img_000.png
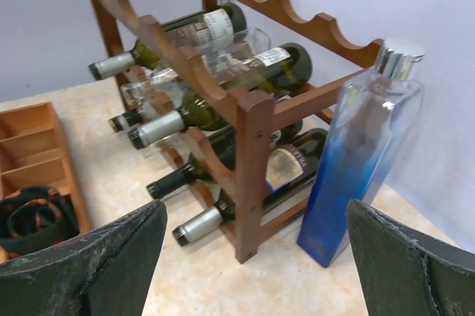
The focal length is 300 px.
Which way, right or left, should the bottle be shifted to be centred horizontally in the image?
left
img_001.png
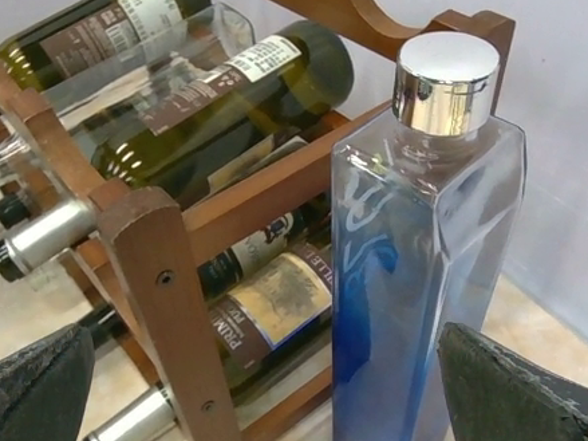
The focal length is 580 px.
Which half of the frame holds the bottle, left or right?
right
